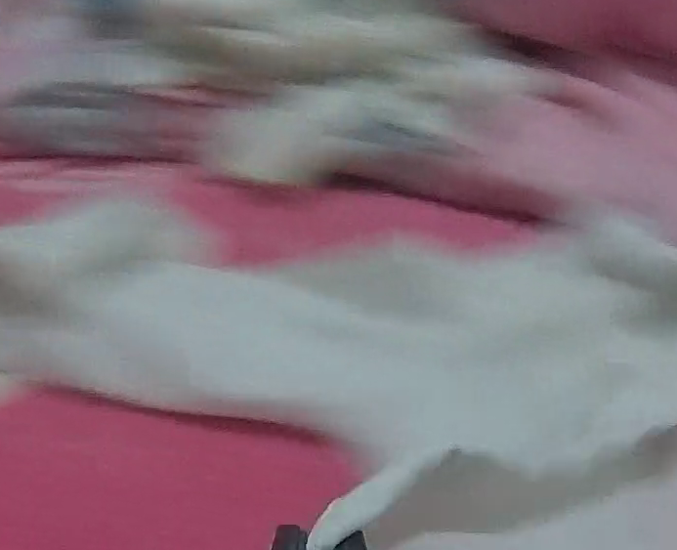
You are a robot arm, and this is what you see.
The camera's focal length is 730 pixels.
> Estimate the camera's range to point (576, 8).
Point (576, 8) lies at roughly 0.616m from the camera.
> I'd like to know which is nearer the camera: the white shirt at pixel (511, 338) or point (206, 79).
For the white shirt at pixel (511, 338) versus point (206, 79), closer to the camera is the white shirt at pixel (511, 338).
> Checking: how far is point (95, 103) from the white shirt at pixel (511, 338)?
The real-world distance between point (95, 103) and the white shirt at pixel (511, 338) is approximately 0.422m.
> what depth is point (353, 324) at
In camera coordinates, point (353, 324) has a depth of 0.363m.
> Camera distance of point (95, 103)?
The range from the camera to point (95, 103) is 0.594m.
> Point (544, 9) is less than 1m from camera, true? Write 1 for yes and 0 for no.
1
